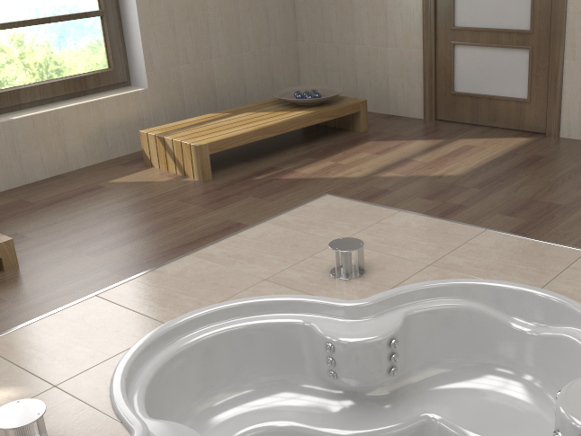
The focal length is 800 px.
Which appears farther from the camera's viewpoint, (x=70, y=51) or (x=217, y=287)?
(x=70, y=51)

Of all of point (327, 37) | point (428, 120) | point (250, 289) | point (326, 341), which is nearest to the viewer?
point (326, 341)

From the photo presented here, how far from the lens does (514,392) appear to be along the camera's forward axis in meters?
3.10

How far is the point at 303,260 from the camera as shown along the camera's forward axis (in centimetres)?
356

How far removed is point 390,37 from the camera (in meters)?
5.84

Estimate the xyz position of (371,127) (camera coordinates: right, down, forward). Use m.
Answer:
(0.59, -0.65, 5.73)

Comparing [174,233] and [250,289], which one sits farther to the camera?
[174,233]

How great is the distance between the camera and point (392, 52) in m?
5.87

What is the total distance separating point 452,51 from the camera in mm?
5529

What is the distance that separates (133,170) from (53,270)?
1.53 metres

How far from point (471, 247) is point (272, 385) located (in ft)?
3.58

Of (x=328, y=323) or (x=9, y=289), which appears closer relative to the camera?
(x=328, y=323)

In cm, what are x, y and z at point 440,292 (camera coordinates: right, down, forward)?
(60, 30, 318)

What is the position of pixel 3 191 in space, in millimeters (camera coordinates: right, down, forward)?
(-1683, -151, 4843)

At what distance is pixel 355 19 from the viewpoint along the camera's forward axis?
237 inches

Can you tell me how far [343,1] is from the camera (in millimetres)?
6037

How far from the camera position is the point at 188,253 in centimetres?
373

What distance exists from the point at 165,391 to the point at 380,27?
3745mm

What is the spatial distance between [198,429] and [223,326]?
1.31 feet

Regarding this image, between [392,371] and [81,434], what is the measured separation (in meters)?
1.17

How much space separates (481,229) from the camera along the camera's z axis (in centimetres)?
373

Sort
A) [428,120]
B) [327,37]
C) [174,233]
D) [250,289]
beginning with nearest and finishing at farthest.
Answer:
[250,289], [174,233], [428,120], [327,37]

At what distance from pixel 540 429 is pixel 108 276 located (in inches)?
75.4
